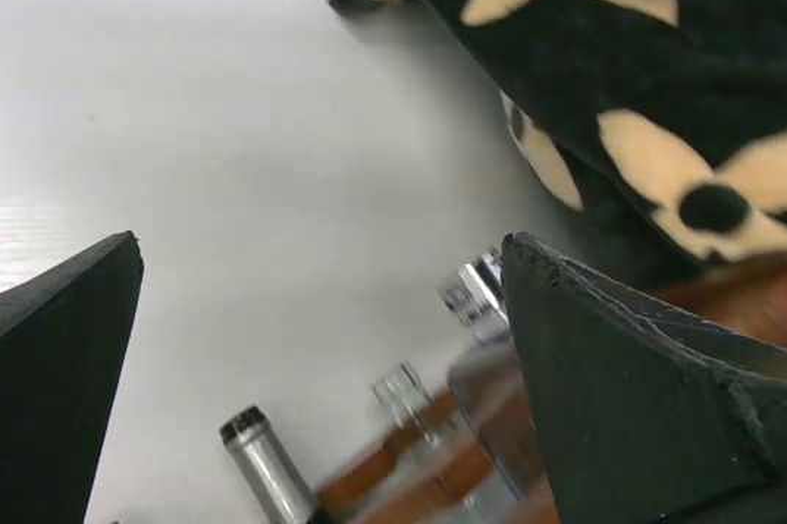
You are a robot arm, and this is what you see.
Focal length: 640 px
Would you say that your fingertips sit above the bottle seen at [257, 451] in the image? yes
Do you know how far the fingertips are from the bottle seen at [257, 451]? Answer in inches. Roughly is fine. 10
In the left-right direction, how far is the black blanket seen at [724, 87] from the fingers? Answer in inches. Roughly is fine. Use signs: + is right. 8
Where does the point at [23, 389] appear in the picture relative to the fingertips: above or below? below
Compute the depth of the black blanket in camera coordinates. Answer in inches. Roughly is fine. 13
